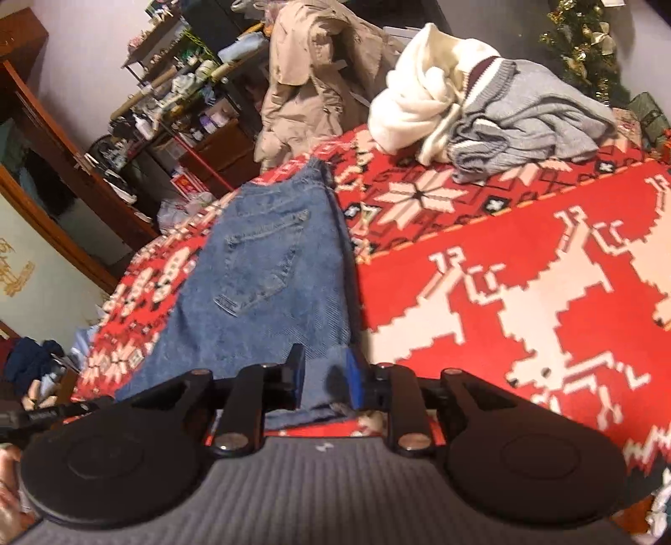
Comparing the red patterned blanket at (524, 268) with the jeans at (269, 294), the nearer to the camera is the red patterned blanket.
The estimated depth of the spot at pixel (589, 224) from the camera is 7.0 inches.
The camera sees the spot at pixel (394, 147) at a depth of 12.8 inches.
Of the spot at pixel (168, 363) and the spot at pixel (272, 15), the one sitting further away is the spot at pixel (272, 15).
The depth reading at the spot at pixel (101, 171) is 64.8 inches.
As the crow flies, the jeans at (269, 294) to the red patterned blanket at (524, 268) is 9.2 inches.
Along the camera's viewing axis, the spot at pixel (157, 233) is 80.7 inches out.
